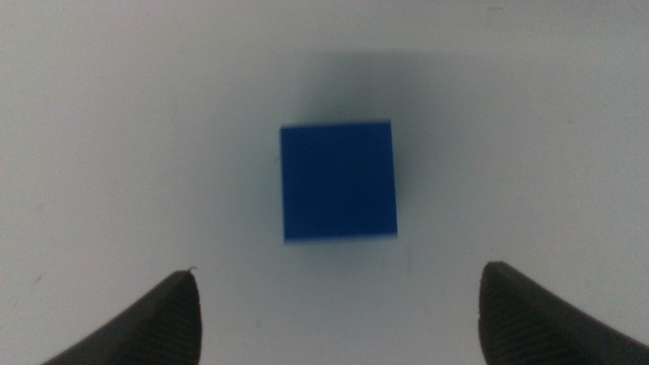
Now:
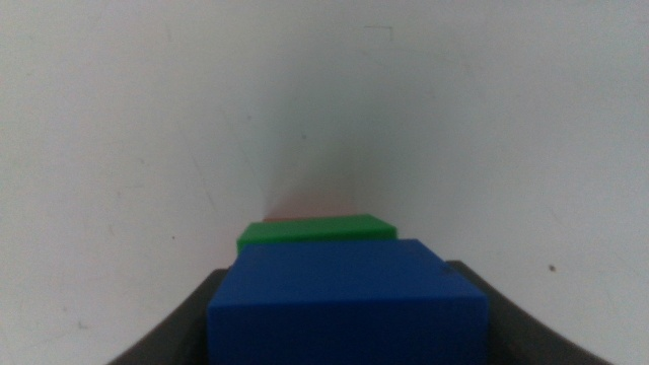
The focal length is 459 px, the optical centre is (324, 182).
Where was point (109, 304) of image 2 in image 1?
out of view
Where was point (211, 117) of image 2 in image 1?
out of view
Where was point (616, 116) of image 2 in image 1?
out of view
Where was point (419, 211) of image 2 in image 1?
out of view
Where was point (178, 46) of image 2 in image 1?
out of view
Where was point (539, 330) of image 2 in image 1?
on the gripper
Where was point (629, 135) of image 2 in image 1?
out of view
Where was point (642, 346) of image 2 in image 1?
out of view
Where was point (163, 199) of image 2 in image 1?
out of view
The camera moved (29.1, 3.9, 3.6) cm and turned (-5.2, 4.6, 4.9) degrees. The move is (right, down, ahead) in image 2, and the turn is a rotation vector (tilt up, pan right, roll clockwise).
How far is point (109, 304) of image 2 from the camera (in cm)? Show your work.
Same point in image 1: out of view, so can't triangulate
Estimated depth: about 23.6 cm
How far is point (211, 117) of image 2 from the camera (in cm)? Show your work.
Same point in image 1: out of view, so can't triangulate
Estimated depth: about 23.7 cm
